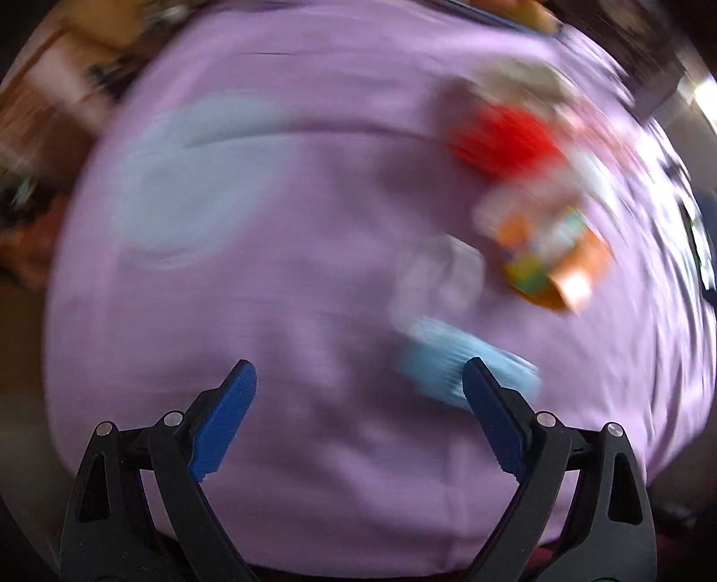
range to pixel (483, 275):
15 cm
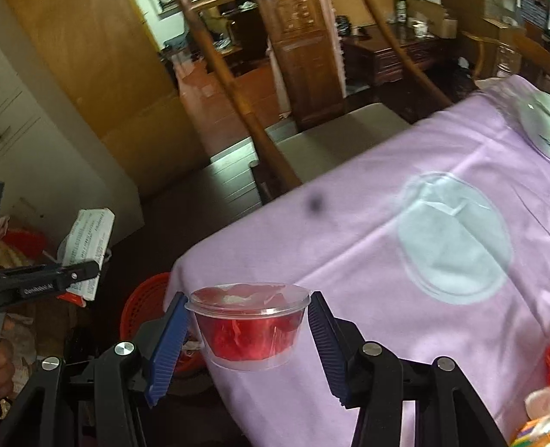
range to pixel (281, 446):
16 cm
